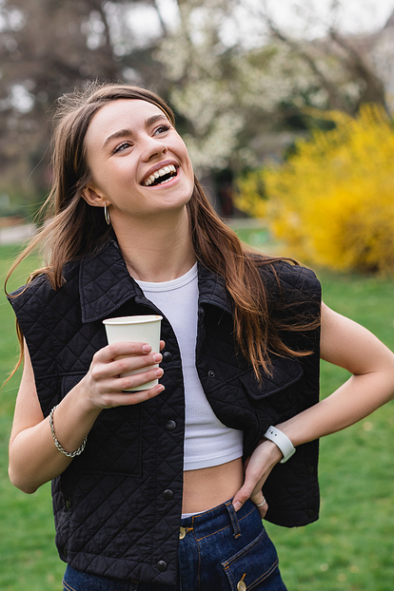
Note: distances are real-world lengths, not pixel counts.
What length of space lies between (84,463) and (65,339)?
1.02 feet

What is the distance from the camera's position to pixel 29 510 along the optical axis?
15.7 ft

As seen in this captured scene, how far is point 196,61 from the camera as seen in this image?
22110 mm

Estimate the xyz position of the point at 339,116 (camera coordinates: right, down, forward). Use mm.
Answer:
(2669, -3362, 11683)

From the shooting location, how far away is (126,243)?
5.51 ft

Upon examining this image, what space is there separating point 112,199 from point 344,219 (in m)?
10.1

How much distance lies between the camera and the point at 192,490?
5.11 feet

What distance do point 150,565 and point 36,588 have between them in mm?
2813

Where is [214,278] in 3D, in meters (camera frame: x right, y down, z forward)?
(0.05, -0.04, 1.64)

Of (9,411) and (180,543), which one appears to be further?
(9,411)

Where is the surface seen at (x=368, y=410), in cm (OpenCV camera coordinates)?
(47, 32, 169)

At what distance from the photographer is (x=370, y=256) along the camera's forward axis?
1157 cm

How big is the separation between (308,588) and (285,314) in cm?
262

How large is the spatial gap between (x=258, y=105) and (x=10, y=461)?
2471cm

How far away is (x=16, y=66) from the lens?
26.4 metres

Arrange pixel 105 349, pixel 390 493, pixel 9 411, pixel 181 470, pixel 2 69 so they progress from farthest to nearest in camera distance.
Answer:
1. pixel 2 69
2. pixel 9 411
3. pixel 390 493
4. pixel 181 470
5. pixel 105 349

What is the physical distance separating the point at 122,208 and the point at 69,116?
13.5 inches

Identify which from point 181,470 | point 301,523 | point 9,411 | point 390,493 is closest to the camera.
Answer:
point 181,470

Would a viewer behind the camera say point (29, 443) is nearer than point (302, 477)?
Yes

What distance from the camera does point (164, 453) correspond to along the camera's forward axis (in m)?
1.47

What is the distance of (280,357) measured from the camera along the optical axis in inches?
64.6

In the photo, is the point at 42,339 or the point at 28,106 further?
the point at 28,106

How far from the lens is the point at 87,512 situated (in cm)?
148
